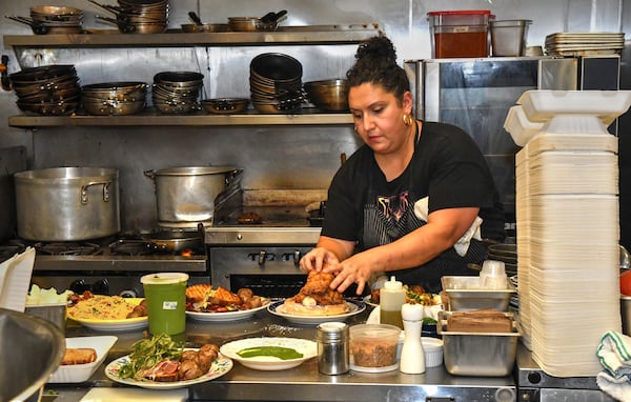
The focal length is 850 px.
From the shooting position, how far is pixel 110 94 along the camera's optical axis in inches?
203

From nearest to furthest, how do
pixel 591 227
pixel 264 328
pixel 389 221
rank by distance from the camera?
pixel 591 227 → pixel 264 328 → pixel 389 221

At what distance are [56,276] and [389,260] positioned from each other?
96.1 inches

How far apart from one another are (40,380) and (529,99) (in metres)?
1.63

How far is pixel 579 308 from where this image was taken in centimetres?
233

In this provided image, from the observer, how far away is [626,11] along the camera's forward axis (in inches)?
211

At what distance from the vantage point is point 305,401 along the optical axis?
2.37 m

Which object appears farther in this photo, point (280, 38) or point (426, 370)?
point (280, 38)

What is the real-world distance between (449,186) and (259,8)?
270 cm

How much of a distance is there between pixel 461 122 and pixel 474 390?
2.88 m

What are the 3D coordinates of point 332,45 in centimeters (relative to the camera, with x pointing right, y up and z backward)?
(11, 101, -556)

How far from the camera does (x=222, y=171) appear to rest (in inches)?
208

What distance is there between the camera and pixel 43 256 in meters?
4.90

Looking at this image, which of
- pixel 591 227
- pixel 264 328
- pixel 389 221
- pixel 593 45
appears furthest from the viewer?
pixel 593 45

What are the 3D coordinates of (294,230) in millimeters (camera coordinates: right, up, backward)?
(-115, -168, -4789)

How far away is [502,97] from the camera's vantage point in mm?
4977

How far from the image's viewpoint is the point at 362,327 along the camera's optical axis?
8.27 feet

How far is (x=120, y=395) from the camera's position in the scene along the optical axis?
93.7 inches

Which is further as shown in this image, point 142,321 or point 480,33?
point 480,33

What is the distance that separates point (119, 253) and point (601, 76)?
2.91 metres

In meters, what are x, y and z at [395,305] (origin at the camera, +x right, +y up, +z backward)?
(0.26, -0.33, -2.73)

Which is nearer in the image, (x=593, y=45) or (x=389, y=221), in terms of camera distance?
(x=389, y=221)

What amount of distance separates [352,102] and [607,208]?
1.30 metres
